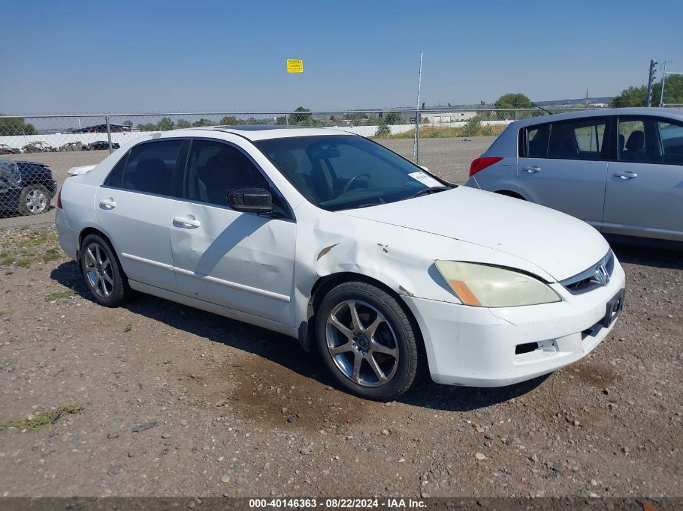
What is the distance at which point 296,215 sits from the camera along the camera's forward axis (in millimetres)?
3869

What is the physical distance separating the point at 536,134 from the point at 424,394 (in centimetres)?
434

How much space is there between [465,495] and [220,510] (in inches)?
45.8

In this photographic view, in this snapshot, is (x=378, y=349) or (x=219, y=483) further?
(x=378, y=349)

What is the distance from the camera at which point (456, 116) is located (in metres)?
17.7

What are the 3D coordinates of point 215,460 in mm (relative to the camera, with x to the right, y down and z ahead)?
(-674, 1100, 3139)

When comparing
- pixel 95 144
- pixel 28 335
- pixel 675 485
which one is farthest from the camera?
pixel 95 144

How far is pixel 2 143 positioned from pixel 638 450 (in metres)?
12.9

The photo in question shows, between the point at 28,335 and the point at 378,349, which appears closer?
the point at 378,349

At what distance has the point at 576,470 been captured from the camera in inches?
115

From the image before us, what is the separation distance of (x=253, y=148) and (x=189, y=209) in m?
0.71

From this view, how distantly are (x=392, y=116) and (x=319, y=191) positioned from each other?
10.8 m

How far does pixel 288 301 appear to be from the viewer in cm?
391

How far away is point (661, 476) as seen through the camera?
284 cm

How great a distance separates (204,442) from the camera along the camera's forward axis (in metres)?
3.30

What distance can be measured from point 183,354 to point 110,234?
142 centimetres

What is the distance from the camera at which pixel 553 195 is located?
6707 millimetres

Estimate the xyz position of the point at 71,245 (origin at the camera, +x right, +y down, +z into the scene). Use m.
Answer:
(-2.64, -0.09, 5.73)

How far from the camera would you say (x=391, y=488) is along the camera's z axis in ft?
9.39

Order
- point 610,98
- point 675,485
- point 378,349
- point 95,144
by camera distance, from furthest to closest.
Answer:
point 610,98 → point 95,144 → point 378,349 → point 675,485

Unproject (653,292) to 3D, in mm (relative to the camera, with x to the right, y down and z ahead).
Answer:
(2907, 341, 5449)

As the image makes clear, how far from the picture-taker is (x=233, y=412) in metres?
3.62
